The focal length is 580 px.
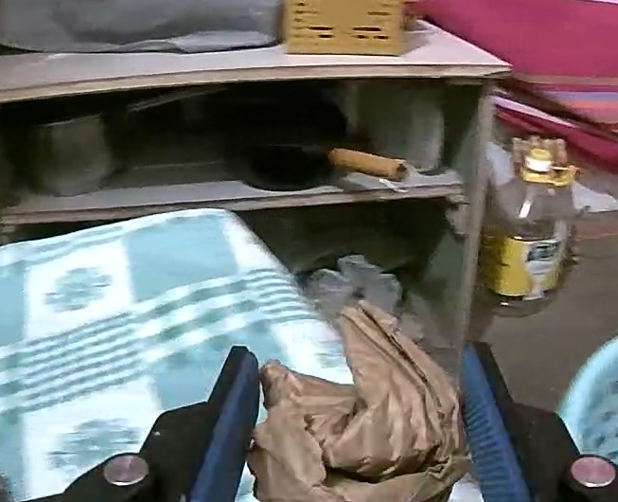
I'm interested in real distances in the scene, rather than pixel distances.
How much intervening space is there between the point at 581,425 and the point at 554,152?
97.3cm

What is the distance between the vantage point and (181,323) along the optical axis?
0.37 meters

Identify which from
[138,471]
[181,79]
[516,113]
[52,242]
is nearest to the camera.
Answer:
[138,471]

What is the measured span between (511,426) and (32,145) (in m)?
0.88

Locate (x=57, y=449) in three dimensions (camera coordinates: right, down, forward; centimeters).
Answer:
(-13.5, 10.6, 27.9)

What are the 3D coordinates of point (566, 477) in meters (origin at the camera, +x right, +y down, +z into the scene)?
(0.034, 0.032, 0.070)

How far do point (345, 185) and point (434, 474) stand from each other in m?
0.75

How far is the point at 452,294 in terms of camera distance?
0.96 m

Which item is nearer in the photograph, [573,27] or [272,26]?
[272,26]

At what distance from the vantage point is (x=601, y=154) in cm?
129.2

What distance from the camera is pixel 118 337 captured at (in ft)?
1.18

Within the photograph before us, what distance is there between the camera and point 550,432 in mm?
83

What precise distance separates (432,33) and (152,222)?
624mm

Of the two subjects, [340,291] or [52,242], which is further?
[340,291]

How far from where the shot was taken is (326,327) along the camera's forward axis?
14.43 inches

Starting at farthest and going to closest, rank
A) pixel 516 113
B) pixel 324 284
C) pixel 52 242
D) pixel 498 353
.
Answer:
pixel 516 113 → pixel 498 353 → pixel 324 284 → pixel 52 242

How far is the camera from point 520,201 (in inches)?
42.61

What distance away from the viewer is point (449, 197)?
85.7 cm

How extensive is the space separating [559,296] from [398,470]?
1.22 metres

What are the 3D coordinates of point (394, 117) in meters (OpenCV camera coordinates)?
(0.128, -0.201, 0.865)

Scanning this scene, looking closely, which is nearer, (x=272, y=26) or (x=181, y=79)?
(x=181, y=79)

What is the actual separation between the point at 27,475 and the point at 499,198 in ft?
3.38

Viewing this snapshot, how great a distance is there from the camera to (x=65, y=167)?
82.6 centimetres
